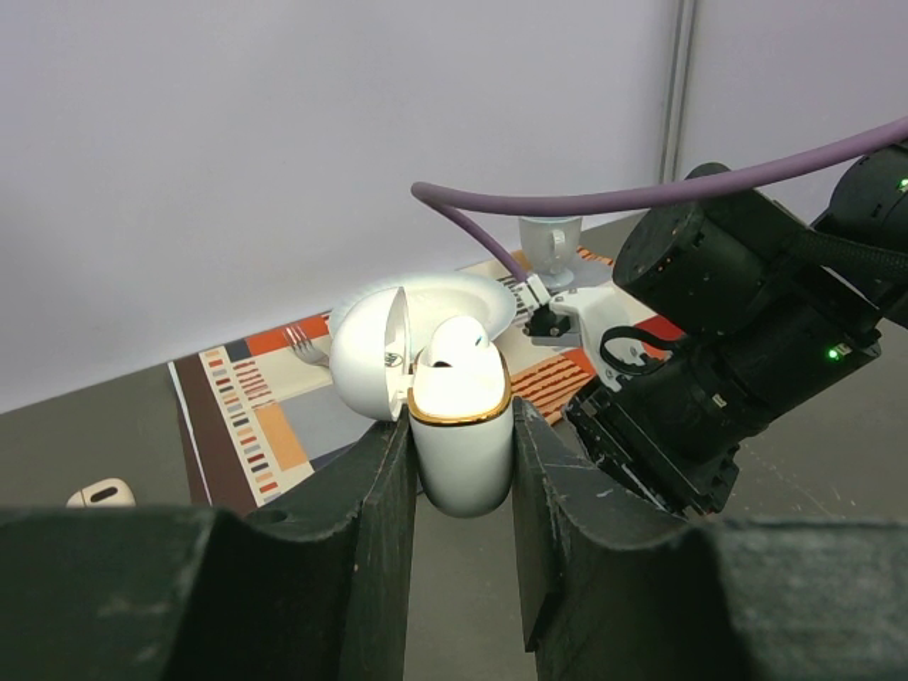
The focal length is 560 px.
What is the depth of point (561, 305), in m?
0.33
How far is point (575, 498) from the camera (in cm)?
8.3
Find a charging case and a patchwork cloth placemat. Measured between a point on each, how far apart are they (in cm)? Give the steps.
Charging case: at (458, 397), depth ≈ 11.6 cm
Patchwork cloth placemat: at (263, 414), depth ≈ 53.6 cm
Gap across the image ≈ 20.1 cm
Depth gap = 53.6 − 11.6 = 42.0 cm
Straight-line distance = √(gap across the image² + depth gap²) = √(20.1² + 42.0²) = 46.6 cm
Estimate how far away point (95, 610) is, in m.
0.03
